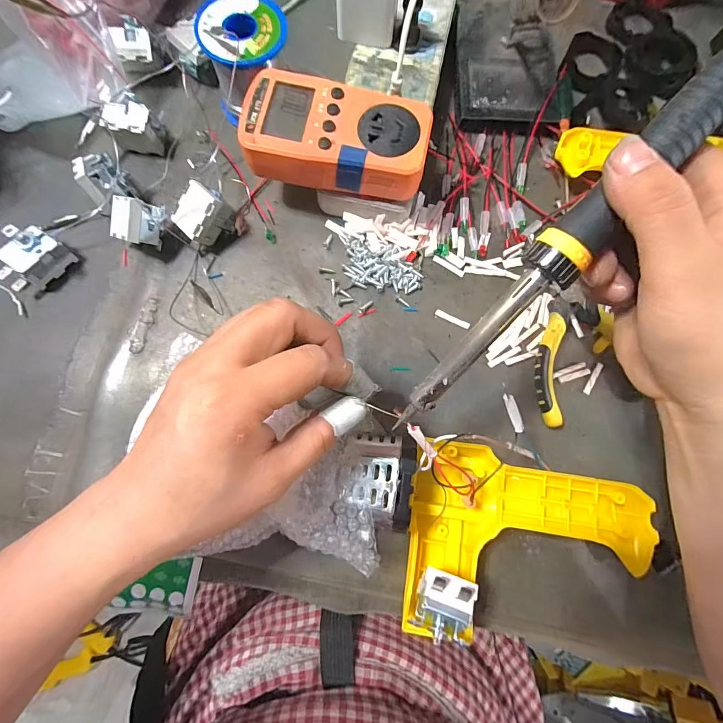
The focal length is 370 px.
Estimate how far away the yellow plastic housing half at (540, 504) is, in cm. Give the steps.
Edge pixels: (408, 541), (660, 541)
Real size ≈ 16.6 cm
Apparent size = 660 - 408 = 252 px
Distance from the camera = focal length · real size / apparent size = 370 · 16.6 / 252 = 24.4 cm
